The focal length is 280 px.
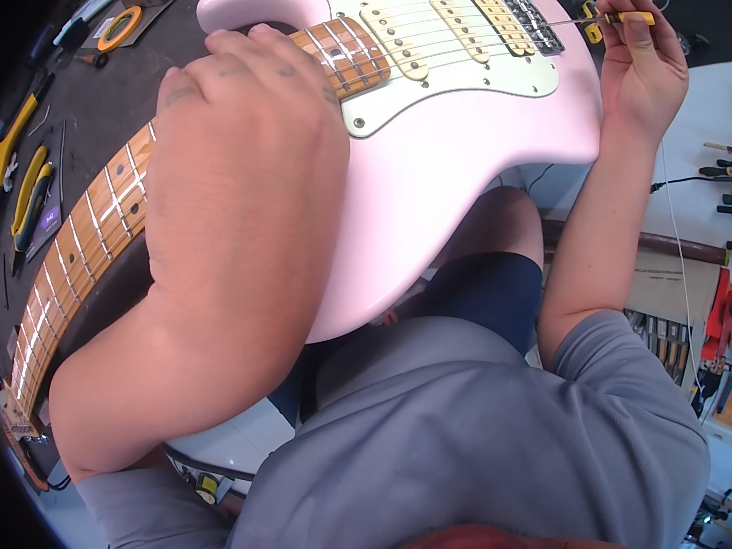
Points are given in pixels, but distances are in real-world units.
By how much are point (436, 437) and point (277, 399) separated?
0.324 m

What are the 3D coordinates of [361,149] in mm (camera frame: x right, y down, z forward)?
(-4, -66, 140)

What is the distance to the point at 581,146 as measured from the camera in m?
0.182

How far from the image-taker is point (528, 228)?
0.465 meters

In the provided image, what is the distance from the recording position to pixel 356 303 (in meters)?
0.154

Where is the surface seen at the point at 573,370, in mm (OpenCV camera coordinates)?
(192, 92, 199)

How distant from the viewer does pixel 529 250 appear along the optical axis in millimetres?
455

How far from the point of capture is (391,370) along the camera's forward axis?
31.0 cm

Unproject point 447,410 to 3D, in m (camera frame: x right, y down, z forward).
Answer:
(0.063, 0.109, 0.198)

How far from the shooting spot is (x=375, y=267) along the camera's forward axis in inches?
6.05

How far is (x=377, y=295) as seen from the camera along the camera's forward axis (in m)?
0.157

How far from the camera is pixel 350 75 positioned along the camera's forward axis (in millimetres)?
123

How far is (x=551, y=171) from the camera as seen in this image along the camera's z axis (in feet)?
2.862
